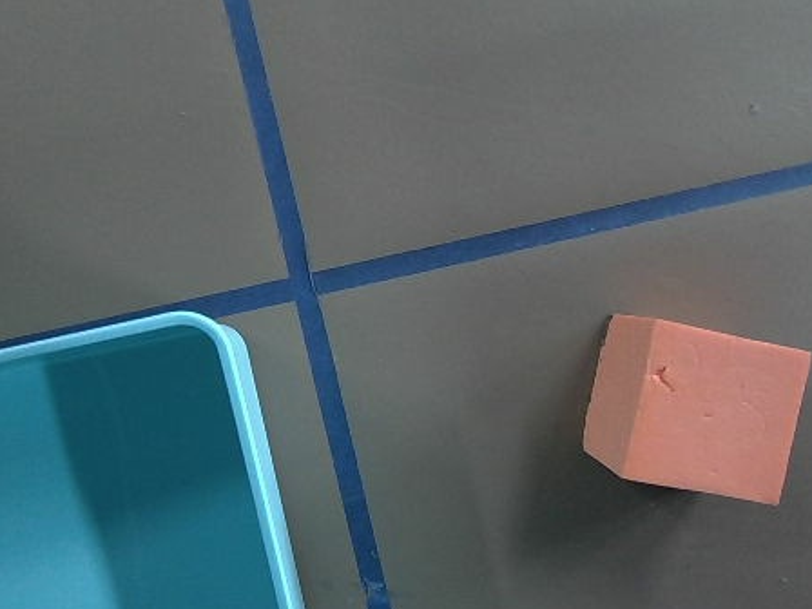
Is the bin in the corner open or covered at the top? Open at the top
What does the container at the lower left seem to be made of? Plastic
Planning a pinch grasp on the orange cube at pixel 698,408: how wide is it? 8.2 centimetres.
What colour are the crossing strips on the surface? Dark blue
